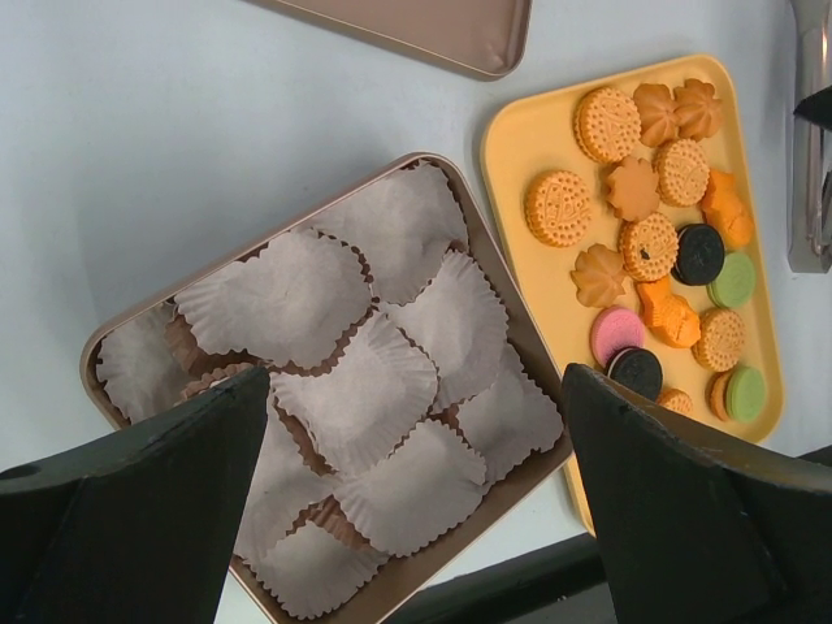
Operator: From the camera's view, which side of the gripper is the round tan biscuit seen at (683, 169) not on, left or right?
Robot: Left
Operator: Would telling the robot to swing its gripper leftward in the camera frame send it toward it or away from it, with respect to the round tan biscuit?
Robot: Away from it
